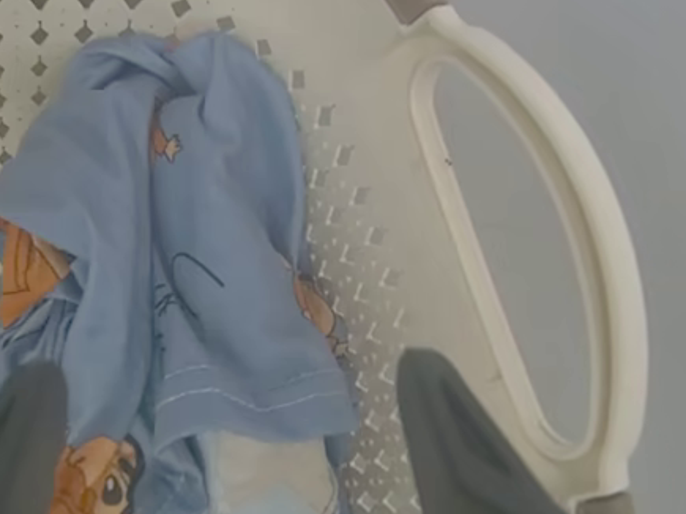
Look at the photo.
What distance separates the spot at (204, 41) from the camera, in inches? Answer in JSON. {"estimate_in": 8.7}
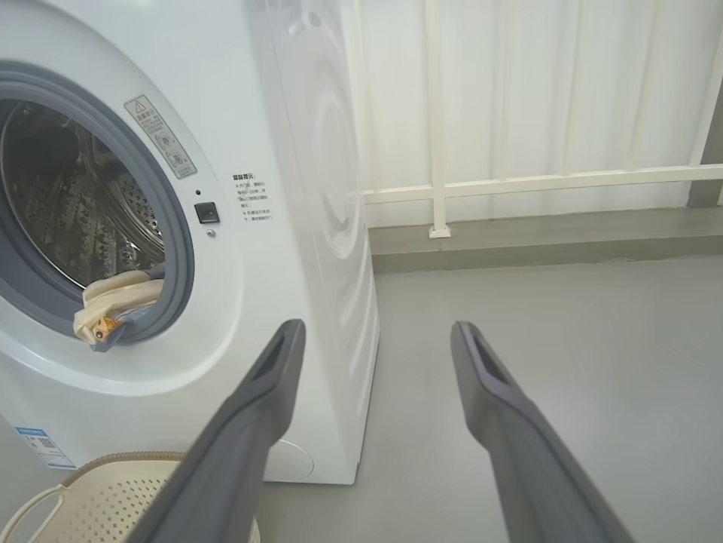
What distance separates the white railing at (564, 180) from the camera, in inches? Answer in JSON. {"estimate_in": 48.4}
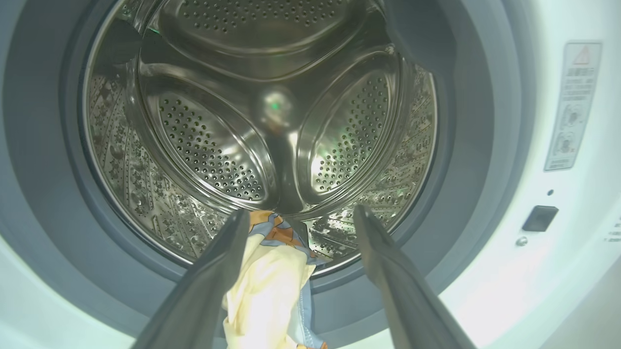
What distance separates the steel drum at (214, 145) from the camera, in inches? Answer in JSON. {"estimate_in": 19.9}
